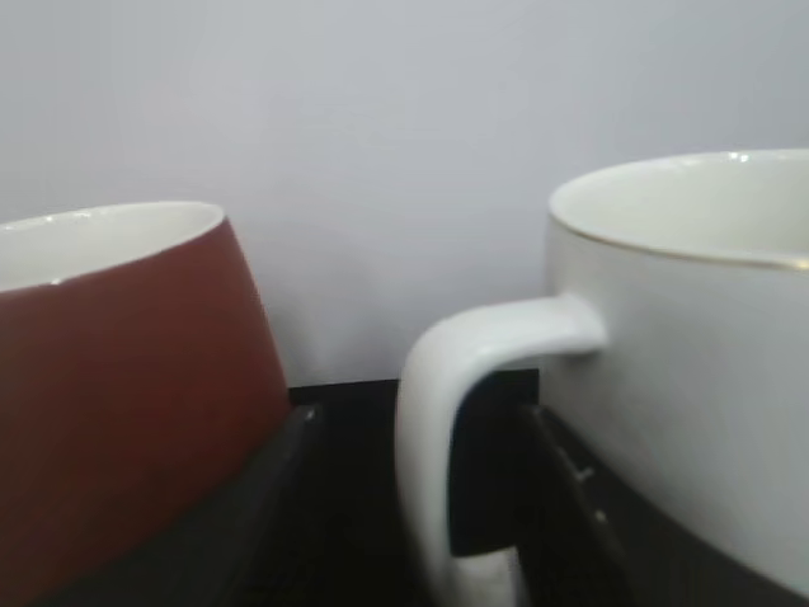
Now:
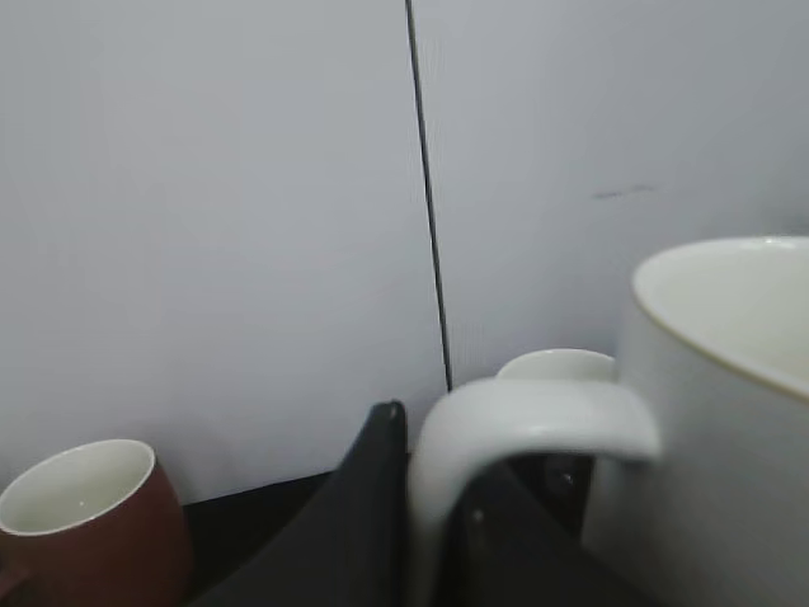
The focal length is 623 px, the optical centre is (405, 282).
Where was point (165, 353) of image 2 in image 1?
[276, 91]
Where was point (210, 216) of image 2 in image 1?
out of view
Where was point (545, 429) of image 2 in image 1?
moved
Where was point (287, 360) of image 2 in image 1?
[498, 130]
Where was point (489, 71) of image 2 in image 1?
out of view
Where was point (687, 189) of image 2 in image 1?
out of view
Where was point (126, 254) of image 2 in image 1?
out of view
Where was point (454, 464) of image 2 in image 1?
moved
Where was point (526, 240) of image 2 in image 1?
out of view
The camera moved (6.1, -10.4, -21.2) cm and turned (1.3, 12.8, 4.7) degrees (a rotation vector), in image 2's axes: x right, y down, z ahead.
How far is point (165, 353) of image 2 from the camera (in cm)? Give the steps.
Match in image 1: (276, 91)
Lens distortion: small
With the camera's turn undone = (276, 91) rotated by (-1.3, -12.8, -4.7) degrees = (106, 110)
Shift in y = 110 − 353 = -243 px
Pixels from centre = 110 − 282 = -172 px
Depth = (focal length × move down − pixels from centre × move ahead) ÷ shift = (623 × (-10.4) − (-172) × (-21.2)) ÷ (-243) = (-6479.2 − 3646.4) ÷ (-243) = -10125.6 ÷ (-243) = 41.7 cm
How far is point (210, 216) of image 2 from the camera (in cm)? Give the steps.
Match in image 1: out of view, so can't triangulate
Estimated depth ≈ 39.7 cm
